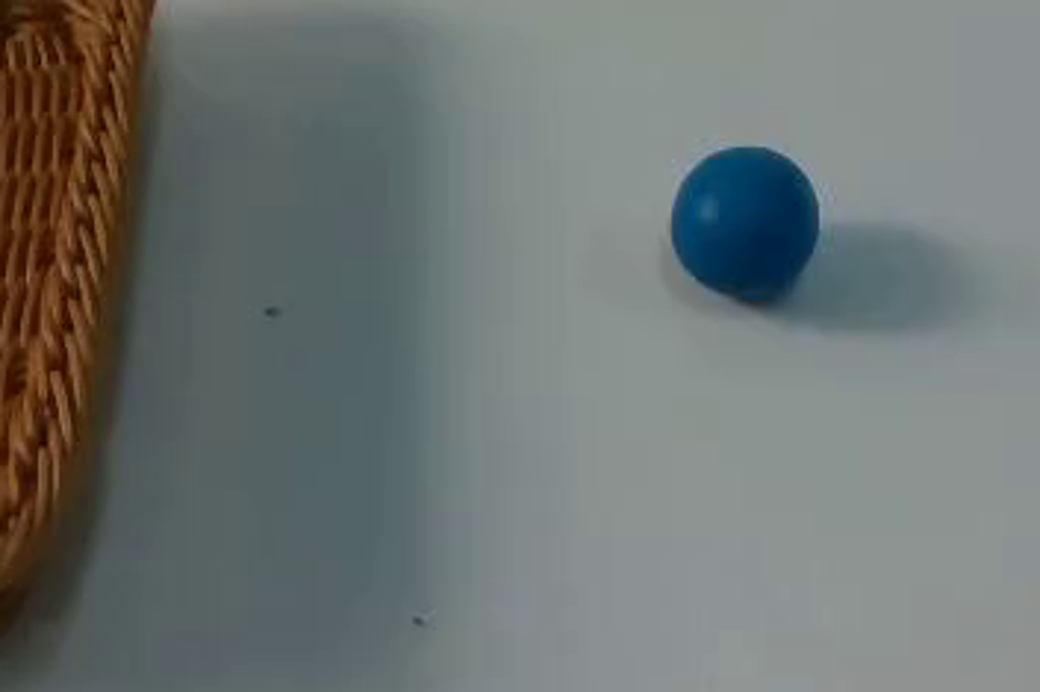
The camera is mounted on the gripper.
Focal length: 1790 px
From where this photo was taken, how far away is the blue ball?
1: 800 mm
2: 503 mm
Answer: 2
Planning a pinch grasp on the blue ball: how wide is it?
1: 23 mm
2: 41 mm
Answer: 2
